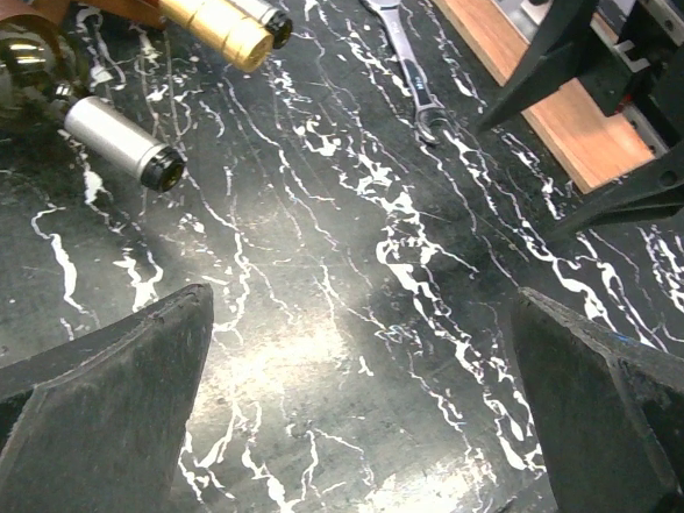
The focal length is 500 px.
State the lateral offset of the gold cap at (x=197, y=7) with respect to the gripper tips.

left: 10 centimeters

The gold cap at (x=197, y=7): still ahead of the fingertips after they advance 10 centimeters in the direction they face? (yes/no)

yes

